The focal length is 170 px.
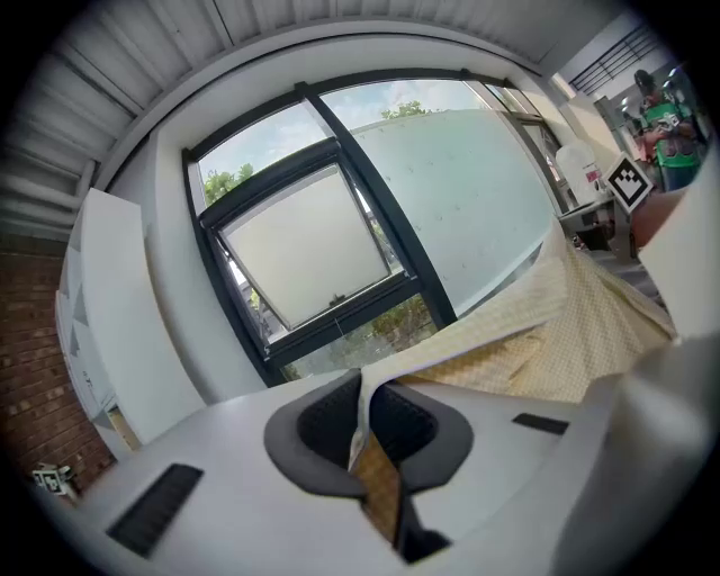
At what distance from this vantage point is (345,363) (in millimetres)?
898

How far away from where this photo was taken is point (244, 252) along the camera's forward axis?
868 millimetres

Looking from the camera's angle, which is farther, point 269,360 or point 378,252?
point 378,252

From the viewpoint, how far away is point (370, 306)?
0.772 m

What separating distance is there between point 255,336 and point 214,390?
328mm

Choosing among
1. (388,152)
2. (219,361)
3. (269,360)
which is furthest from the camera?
(388,152)

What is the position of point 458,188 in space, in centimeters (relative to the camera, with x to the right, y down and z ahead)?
(60.1, -60.8, 86.9)

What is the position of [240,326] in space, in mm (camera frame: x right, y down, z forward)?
(-571, 188, 702)

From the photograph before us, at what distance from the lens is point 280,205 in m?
0.842

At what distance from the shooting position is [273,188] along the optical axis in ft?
2.504

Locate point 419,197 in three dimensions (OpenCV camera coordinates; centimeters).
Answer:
(32.7, -50.2, 85.3)

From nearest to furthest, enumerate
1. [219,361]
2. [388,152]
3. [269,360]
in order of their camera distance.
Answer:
[219,361]
[269,360]
[388,152]

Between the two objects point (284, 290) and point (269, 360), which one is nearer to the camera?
point (269, 360)

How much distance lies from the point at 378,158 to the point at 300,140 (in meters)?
0.488

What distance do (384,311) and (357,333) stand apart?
0.214 meters

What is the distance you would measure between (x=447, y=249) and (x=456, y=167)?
1.877 feet

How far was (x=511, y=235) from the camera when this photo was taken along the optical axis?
0.908 m

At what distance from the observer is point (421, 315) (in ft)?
2.898

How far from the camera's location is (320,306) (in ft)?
3.495

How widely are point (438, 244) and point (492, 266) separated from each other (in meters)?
0.408

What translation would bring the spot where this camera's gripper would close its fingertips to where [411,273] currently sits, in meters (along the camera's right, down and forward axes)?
(0.231, -0.117, 0.665)

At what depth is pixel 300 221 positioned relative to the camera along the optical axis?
872mm

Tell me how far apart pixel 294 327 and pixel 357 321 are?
569 millimetres

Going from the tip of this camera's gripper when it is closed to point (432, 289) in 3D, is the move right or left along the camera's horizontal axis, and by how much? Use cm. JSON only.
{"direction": "right", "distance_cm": 33.0}

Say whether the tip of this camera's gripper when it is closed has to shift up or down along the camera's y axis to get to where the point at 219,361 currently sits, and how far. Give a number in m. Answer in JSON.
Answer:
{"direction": "down", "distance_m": 0.239}

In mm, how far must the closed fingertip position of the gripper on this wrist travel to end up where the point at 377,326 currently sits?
799

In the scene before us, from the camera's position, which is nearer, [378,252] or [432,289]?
[432,289]
